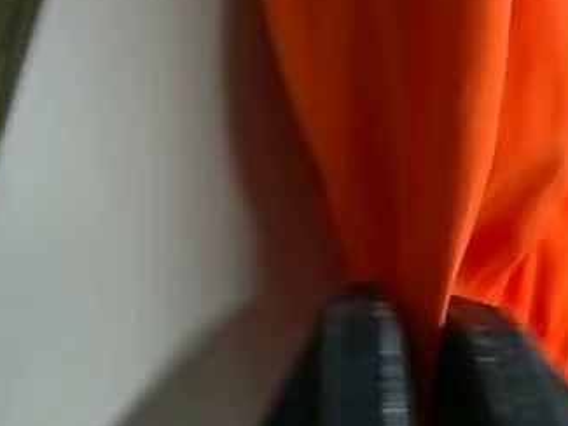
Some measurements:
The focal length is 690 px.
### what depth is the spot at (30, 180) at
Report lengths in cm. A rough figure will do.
10 cm

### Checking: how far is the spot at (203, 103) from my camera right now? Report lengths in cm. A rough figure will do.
11 cm

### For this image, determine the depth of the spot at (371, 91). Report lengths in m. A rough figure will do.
0.09 m

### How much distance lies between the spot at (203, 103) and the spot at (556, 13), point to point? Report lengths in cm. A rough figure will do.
5 cm

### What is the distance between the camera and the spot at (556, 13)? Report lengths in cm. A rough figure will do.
10 cm

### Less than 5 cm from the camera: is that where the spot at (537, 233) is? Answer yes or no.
no

